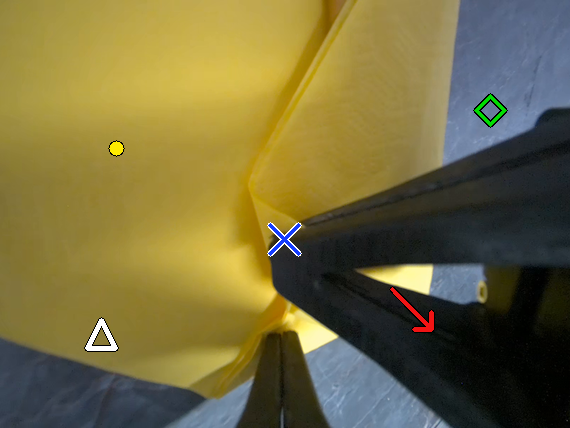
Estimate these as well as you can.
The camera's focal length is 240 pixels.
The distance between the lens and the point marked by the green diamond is 14.6cm.
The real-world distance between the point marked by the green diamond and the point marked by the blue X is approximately 15.9cm.
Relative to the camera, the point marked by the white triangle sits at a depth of 6.5cm.
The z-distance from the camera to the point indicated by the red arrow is 6.3cm.
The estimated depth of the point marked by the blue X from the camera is 6.5cm.
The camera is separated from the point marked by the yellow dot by 5.7cm.
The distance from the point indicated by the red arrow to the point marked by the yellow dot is 8.9cm.
